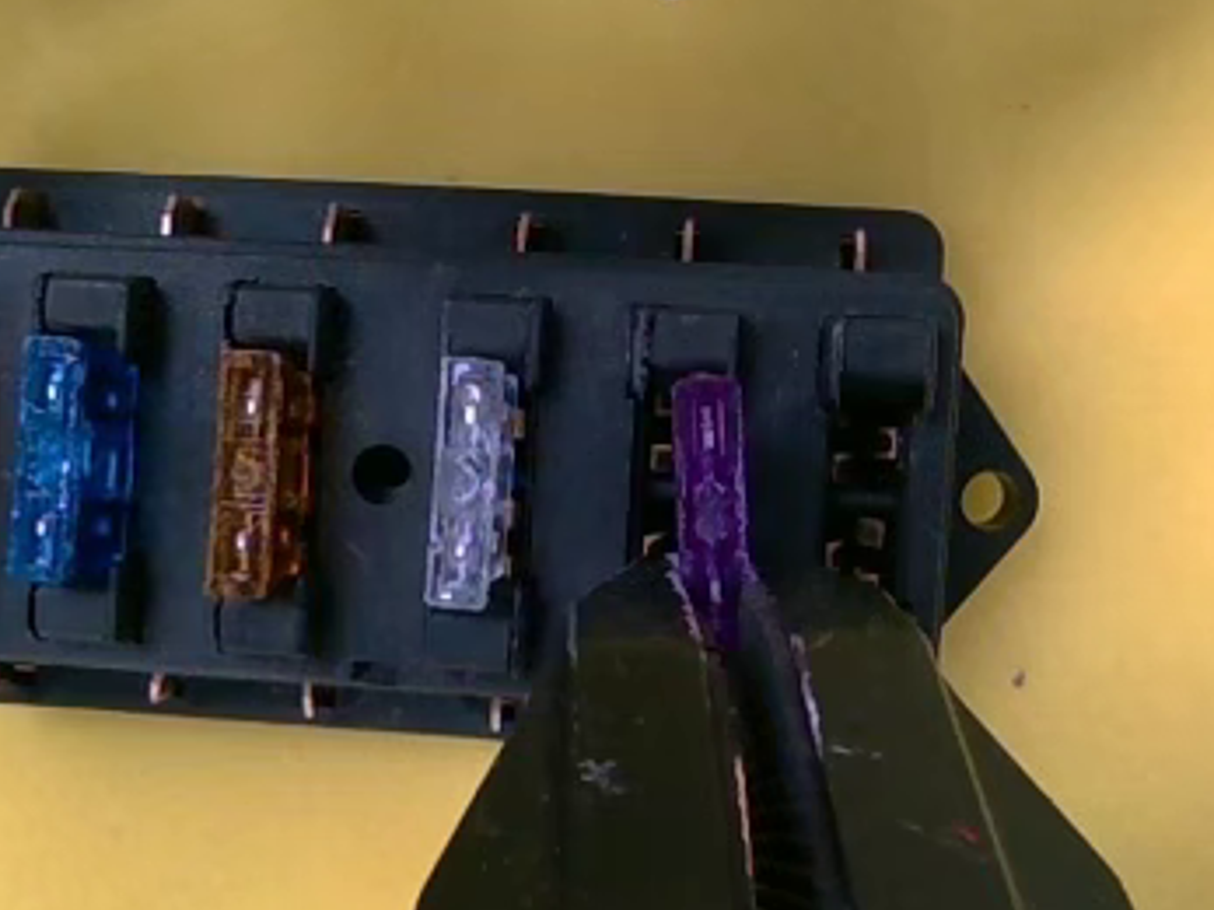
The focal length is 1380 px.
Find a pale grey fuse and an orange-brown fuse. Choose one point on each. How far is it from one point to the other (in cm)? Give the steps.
Pale grey fuse: at (477, 484), depth ≈ 11.2 cm
Orange-brown fuse: at (246, 474), depth ≈ 11.4 cm
Offset across the image ≈ 1.9 cm
Depth offset = 11.4 - 11.2 = 0.2 cm
Total distance = √(offset across the image² + depth offset²) = √(1.9² + 0.2²) = 1.9 cm
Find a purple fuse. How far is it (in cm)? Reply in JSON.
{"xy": [704, 519], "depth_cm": 10.6}
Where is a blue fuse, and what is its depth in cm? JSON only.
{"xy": [71, 460], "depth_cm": 11.4}
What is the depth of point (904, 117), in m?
0.135
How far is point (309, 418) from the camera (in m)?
0.117
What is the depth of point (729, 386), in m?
0.110
